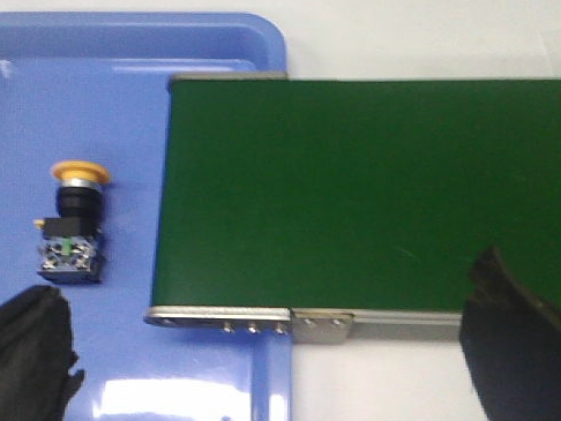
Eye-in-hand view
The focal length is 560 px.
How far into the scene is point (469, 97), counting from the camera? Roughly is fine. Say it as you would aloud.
Thirty-six centimetres

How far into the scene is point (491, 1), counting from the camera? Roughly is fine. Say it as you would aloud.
Forty-eight centimetres

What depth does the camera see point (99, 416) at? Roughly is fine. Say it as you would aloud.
Thirty-five centimetres

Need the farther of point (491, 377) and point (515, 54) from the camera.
Point (515, 54)

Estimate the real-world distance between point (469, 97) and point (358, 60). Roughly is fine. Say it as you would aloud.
Twelve centimetres

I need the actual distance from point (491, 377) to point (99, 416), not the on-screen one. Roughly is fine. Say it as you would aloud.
Thirty centimetres

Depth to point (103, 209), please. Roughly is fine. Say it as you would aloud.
Forty centimetres

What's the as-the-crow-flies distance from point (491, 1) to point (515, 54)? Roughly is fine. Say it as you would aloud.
Six centimetres

